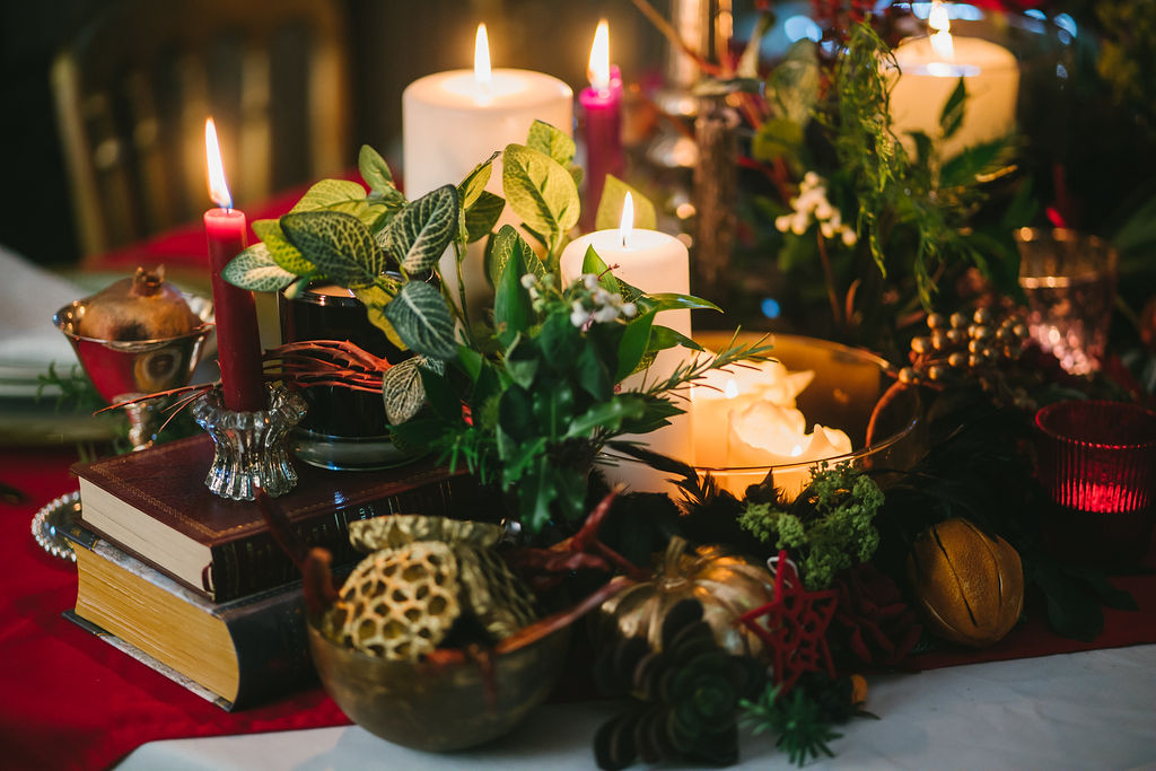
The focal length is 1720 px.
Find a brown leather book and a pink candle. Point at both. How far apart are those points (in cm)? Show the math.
Brown leather book: pixel (236, 528), depth ≈ 80.7 cm
Pink candle: pixel (230, 296), depth ≈ 82.0 cm
Gap in the image plane ≈ 11.0 cm
Depth gap = 82.0 − 80.7 = 1.3 cm
Total distance = √(gap in the image plane² + depth gap²) = √(11.0² + 1.3²) = 11.1 cm
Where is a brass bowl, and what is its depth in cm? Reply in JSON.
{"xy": [438, 691], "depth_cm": 72.5}
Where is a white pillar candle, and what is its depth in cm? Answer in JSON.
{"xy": [648, 277], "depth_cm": 83.8}
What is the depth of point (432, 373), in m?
0.794
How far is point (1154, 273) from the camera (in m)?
1.221
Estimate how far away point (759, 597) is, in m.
0.782
